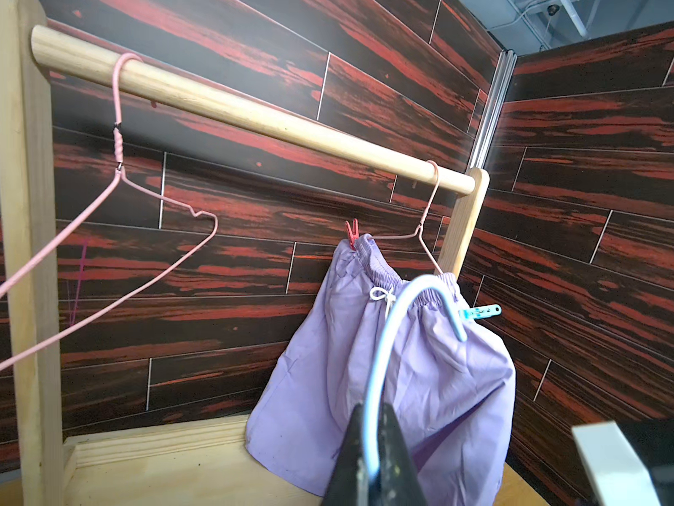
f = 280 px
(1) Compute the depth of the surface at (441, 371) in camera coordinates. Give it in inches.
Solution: approximately 14.0 in
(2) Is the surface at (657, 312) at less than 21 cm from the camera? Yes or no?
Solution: no
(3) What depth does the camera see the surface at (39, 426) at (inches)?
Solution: approximately 13.2 in
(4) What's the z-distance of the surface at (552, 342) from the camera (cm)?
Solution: approximately 60.3 cm
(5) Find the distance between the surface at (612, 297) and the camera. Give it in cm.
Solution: approximately 51.6 cm
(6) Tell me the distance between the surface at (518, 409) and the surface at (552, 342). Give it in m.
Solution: approximately 0.184 m
